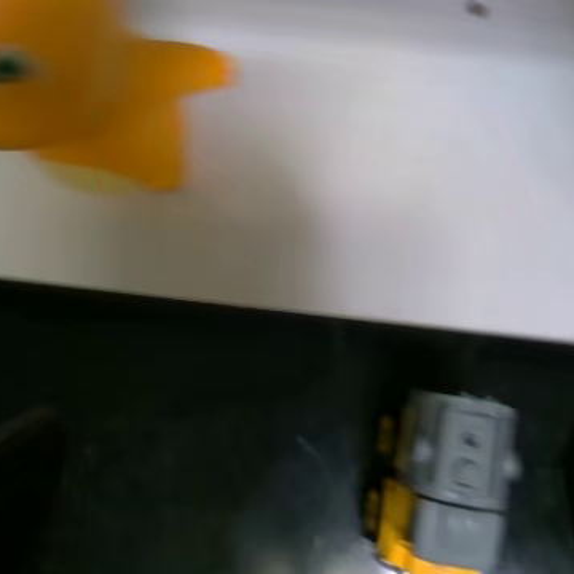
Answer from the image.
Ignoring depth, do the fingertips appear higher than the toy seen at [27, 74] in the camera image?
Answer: No.
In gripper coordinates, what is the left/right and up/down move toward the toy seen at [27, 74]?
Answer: Left by 2.9in and up by 2.5in.
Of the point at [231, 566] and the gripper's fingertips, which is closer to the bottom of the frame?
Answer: The point at [231, 566].
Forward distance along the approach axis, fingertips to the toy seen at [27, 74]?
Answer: 3.0in.
